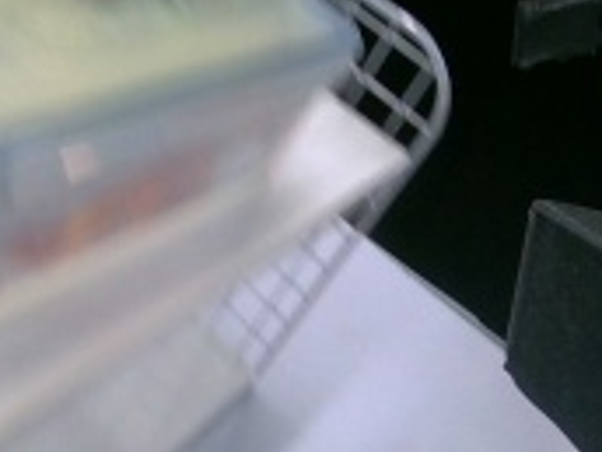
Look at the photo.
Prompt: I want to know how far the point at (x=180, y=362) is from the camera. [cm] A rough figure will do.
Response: 47

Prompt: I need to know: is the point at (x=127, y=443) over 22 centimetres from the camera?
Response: Yes.

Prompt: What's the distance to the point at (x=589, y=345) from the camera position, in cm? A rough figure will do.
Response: 10

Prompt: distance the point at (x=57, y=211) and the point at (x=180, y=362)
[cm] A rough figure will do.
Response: 28

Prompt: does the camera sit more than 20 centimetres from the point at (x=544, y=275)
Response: No.

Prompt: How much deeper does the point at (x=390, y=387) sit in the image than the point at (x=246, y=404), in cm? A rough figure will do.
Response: 8

